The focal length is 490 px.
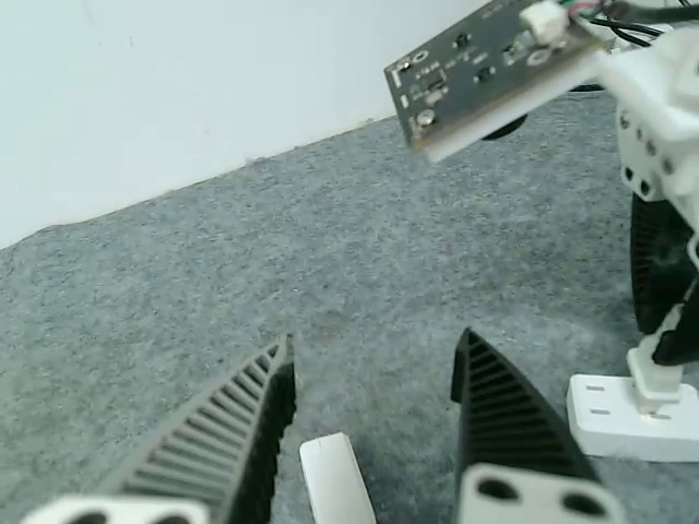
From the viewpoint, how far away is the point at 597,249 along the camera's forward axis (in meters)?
0.294

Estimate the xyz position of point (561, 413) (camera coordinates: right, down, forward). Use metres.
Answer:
(0.096, 0.067, 0.221)

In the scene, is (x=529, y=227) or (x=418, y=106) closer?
(x=418, y=106)

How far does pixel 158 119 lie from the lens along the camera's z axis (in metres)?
0.403

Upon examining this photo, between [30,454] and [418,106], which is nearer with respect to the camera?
[418,106]

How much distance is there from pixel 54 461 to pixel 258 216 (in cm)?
20.6

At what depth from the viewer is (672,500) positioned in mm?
187

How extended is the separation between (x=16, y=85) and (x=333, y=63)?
24.4 cm

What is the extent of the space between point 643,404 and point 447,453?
0.266 ft

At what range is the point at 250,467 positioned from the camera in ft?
0.268

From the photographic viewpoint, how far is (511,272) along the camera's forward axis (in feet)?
0.956

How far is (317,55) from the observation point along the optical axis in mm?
423

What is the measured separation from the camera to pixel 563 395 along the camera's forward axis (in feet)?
0.745

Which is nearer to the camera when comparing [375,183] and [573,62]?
[573,62]

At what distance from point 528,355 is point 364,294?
9.9 cm

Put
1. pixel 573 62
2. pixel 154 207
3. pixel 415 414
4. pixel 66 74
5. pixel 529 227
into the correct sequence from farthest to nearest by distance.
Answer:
pixel 154 207
pixel 66 74
pixel 529 227
pixel 415 414
pixel 573 62

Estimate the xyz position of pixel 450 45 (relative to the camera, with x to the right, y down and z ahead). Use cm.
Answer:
(2.4, -5.0, 11.4)

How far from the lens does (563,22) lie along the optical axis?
0.093 meters

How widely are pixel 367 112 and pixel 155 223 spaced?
21.9cm

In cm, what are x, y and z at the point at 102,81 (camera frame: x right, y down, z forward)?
(-18.5, -13.7, 37.3)

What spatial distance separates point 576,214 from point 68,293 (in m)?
0.352

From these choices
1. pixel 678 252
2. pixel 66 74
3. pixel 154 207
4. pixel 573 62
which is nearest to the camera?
pixel 573 62

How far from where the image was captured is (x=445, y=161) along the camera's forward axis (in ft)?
1.306
